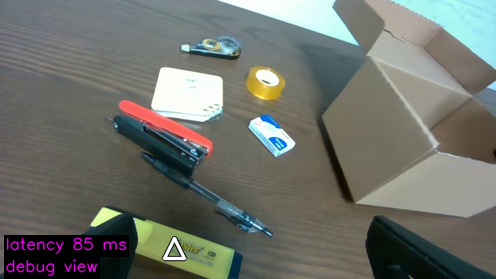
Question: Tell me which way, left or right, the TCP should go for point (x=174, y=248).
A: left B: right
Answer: A: left

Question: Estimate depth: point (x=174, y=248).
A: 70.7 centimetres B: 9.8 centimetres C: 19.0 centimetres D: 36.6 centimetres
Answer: C: 19.0 centimetres

